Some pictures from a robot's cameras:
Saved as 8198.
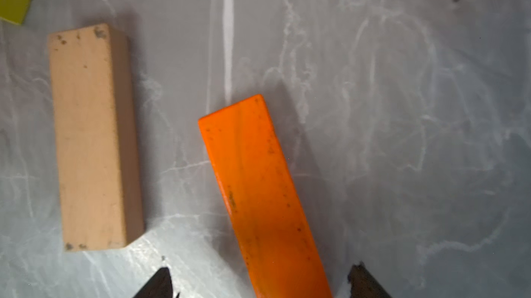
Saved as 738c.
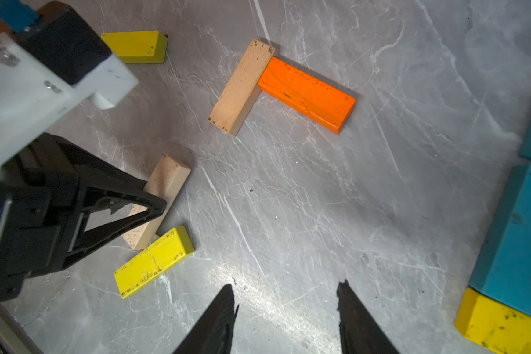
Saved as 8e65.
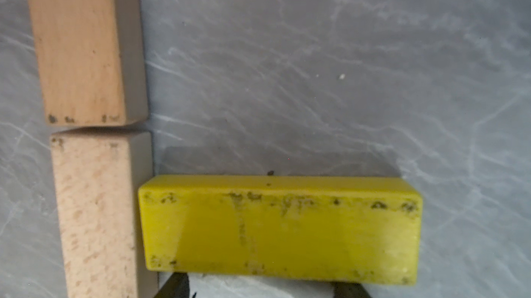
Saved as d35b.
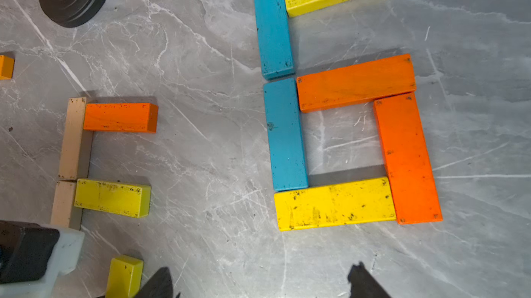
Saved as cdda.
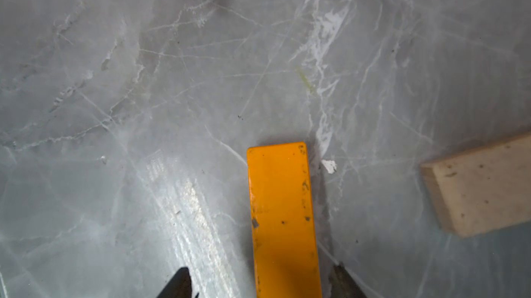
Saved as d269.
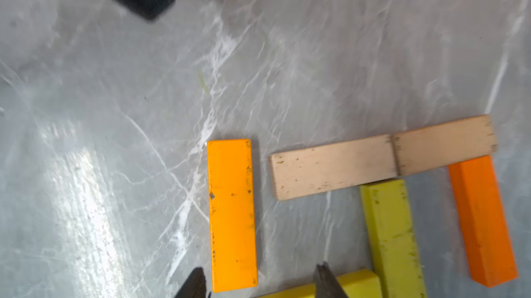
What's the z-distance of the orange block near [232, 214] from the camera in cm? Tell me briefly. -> Somewhere near 16.4 cm.
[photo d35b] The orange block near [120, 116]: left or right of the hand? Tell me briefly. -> Left, I think.
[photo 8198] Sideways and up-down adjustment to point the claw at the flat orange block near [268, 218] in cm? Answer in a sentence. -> You'd go 0.2 cm right and 1.4 cm up.
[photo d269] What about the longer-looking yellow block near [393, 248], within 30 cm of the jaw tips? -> Yes
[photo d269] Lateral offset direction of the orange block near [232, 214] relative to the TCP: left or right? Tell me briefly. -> The orange block near [232, 214]? left.
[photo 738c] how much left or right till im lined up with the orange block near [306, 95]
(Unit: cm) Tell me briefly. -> Should be 1.6 cm right.
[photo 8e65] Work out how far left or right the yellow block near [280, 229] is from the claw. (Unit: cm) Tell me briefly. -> About 0.5 cm right, I think.
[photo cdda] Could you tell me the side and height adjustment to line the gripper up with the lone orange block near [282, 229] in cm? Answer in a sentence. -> It needs 0.8 cm right and 0.3 cm up.
